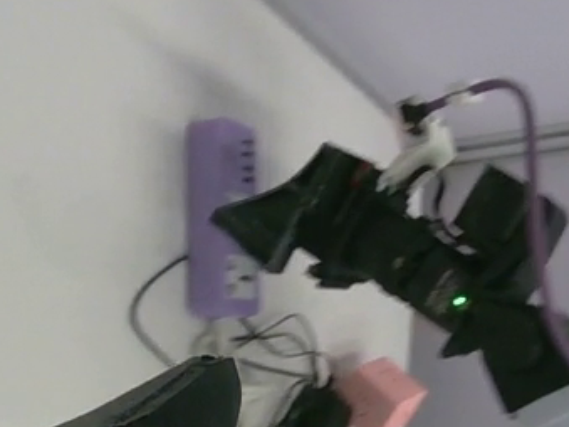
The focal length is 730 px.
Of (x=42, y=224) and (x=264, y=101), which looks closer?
(x=42, y=224)

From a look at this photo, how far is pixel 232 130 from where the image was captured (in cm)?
66.8

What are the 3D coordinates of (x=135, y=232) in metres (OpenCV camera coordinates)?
(-0.111, 0.015, 0.574)

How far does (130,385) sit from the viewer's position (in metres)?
0.519

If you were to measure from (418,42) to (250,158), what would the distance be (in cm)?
23.3

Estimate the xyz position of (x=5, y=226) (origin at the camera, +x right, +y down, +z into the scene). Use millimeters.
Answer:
(-177, 10, 516)

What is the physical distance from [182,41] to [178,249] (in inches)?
8.00

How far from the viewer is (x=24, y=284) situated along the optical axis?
507 millimetres

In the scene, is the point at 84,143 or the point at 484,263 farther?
the point at 84,143

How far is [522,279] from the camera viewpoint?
0.478 metres

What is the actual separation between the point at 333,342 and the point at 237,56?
0.283 m

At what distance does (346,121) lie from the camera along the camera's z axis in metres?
0.795

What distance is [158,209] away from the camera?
0.597 meters

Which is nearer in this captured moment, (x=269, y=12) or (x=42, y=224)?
(x=42, y=224)

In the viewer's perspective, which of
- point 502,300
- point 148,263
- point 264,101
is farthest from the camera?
point 264,101

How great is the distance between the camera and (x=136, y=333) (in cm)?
53.9

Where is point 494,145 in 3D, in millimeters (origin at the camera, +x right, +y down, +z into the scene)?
(261, -91, 938)

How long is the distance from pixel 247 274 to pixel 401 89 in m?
0.332

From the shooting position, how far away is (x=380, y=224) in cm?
53.0

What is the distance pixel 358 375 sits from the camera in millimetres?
651

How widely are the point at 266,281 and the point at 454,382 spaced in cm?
28.2

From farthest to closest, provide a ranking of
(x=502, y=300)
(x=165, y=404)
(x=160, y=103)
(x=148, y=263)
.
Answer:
(x=160, y=103)
(x=148, y=263)
(x=502, y=300)
(x=165, y=404)

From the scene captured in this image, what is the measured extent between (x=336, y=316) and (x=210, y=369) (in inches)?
21.28
